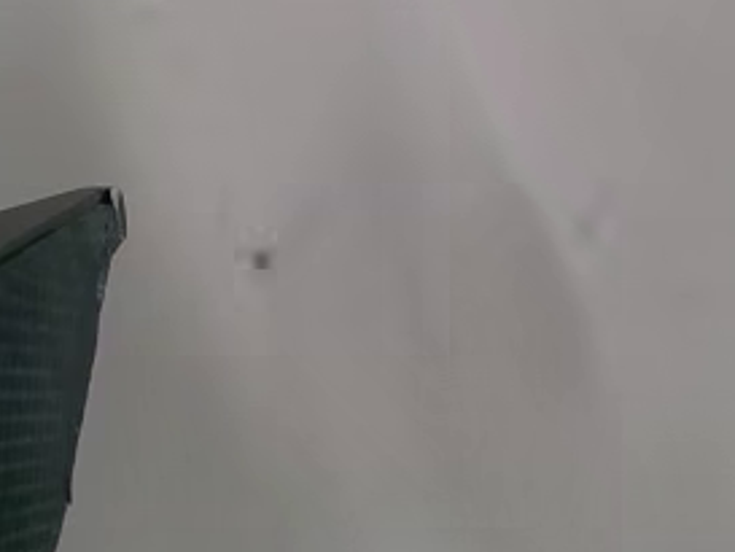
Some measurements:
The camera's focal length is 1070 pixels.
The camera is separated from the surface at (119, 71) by twenty centimetres.
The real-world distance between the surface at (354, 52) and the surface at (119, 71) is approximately four centimetres.
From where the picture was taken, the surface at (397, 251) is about eighteen centimetres away.
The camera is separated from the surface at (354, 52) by twenty centimetres.
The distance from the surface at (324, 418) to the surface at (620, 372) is five centimetres.
